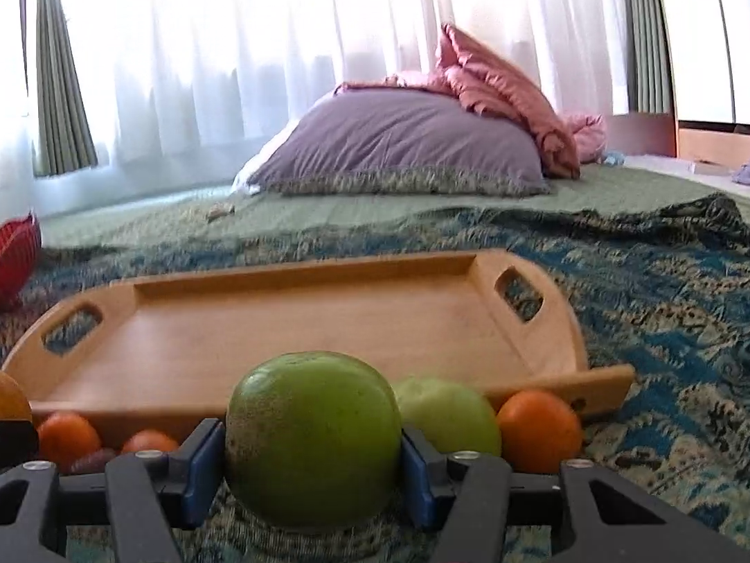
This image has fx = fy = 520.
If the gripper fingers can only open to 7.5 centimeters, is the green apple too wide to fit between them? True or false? False
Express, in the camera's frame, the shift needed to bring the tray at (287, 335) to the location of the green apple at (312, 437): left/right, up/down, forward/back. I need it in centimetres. right 1.5, down 0.8, back 25.0
